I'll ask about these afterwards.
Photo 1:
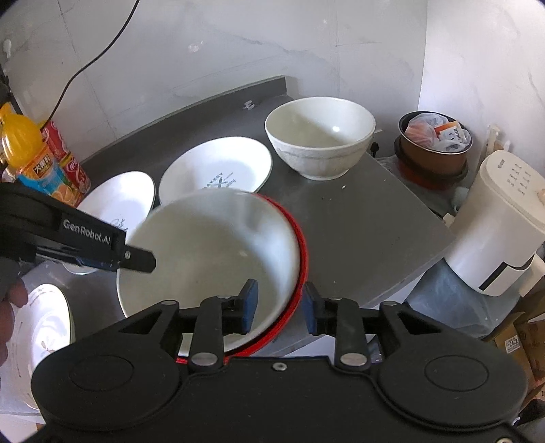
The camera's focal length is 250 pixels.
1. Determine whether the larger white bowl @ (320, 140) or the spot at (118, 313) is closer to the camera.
The spot at (118, 313).
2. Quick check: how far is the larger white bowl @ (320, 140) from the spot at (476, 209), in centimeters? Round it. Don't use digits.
Thirty-three centimetres.
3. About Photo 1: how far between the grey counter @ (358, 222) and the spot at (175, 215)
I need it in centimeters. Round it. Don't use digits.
Twenty-one centimetres.
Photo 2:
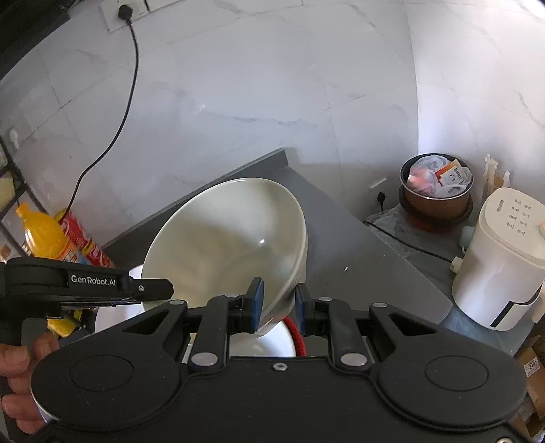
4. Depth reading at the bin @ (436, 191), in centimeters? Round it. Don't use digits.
Sixty centimetres.
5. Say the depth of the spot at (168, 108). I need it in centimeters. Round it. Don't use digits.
Forty-five centimetres.
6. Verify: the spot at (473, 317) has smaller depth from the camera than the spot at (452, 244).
Yes.
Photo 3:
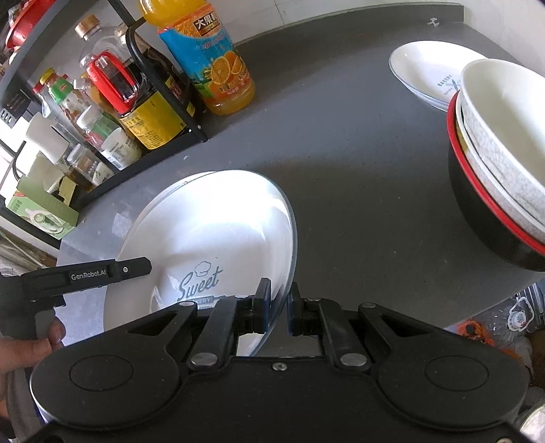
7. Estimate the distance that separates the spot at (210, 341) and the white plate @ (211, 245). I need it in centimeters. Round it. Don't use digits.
Fifteen centimetres.
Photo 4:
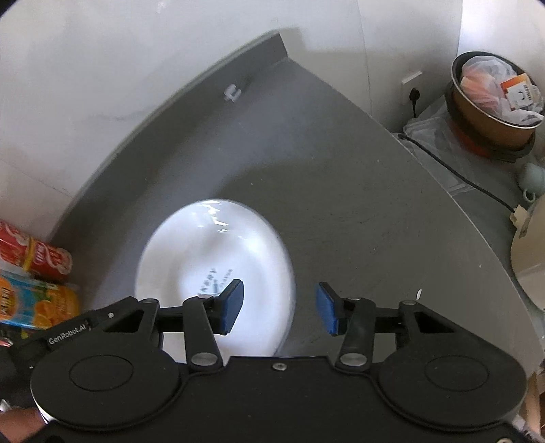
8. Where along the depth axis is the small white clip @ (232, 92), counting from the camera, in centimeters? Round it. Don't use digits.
Thirty-two centimetres.
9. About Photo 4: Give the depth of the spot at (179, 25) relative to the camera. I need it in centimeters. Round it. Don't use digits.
Twenty-two centimetres.
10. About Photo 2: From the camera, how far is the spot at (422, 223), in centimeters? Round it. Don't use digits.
Sixty-six centimetres.
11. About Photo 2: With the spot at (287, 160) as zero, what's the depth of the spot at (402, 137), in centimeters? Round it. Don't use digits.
Sixteen centimetres.
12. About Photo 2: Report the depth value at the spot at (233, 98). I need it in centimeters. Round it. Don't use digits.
Fifty-one centimetres.
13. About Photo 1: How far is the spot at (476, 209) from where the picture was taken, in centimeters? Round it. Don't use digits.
Thirty-seven centimetres.
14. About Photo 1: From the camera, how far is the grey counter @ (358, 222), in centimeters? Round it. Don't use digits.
Thirty centimetres.
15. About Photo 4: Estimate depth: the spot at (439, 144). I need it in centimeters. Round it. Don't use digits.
Forty-five centimetres.
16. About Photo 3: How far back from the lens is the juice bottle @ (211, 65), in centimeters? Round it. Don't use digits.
Twenty-seven centimetres.
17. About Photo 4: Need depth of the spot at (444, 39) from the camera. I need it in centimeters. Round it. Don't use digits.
Forty-two centimetres.
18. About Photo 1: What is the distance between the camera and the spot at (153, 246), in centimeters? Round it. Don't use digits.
Twenty centimetres.
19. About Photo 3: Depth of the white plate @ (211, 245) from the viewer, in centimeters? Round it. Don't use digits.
Twenty-one centimetres.
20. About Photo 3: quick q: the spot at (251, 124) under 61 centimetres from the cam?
Yes.
